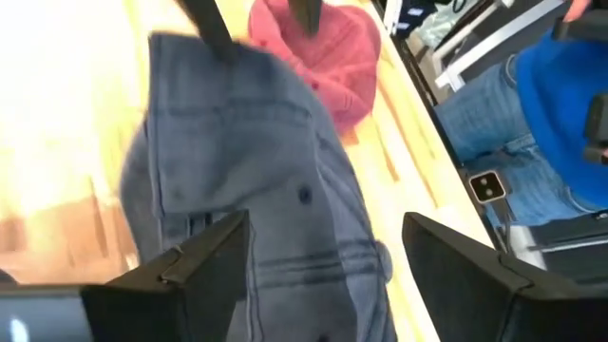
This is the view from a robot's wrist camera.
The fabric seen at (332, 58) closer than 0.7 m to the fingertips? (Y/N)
Y
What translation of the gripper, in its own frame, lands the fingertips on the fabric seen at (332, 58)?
right: 0.024 m / up: 0.060 m / forward: 0.339 m
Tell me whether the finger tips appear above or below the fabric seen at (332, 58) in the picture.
below
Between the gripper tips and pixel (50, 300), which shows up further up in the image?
the gripper tips
